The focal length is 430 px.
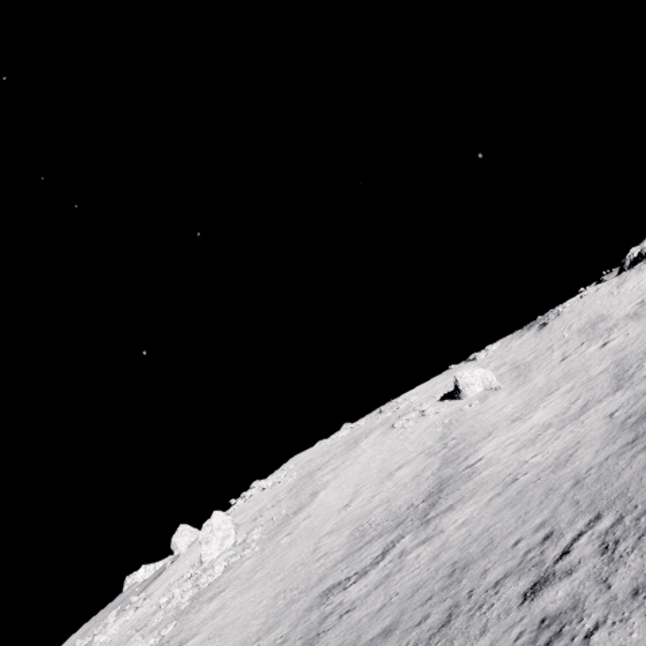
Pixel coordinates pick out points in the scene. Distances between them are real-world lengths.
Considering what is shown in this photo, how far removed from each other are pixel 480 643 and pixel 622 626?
3082 millimetres

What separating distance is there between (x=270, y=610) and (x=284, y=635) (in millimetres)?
3477

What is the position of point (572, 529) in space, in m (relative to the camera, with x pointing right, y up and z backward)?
(6.32, -5.24, -9.94)

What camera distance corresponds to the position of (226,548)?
1286 inches

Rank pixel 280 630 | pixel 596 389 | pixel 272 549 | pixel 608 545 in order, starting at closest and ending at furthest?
pixel 608 545
pixel 280 630
pixel 596 389
pixel 272 549

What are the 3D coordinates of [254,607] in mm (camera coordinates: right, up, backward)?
(-3291, -14037, -20215)

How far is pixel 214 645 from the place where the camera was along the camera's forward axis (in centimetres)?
1902

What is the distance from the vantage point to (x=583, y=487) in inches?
458

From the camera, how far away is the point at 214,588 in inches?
1049

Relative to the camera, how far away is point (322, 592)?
17.2m

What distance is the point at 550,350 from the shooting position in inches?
1318

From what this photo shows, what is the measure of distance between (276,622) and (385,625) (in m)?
7.82

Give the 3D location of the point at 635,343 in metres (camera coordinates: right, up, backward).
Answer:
(17.32, -1.25, -22.42)

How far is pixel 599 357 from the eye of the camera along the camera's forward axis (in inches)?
955

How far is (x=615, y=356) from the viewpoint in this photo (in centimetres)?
2258

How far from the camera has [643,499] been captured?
913 centimetres

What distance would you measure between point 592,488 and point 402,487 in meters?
13.8

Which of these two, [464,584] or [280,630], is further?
[280,630]

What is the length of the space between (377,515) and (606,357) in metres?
15.8

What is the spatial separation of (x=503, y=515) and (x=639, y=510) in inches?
202

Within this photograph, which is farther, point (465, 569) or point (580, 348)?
point (580, 348)

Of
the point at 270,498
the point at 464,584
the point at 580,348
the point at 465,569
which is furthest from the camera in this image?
the point at 270,498
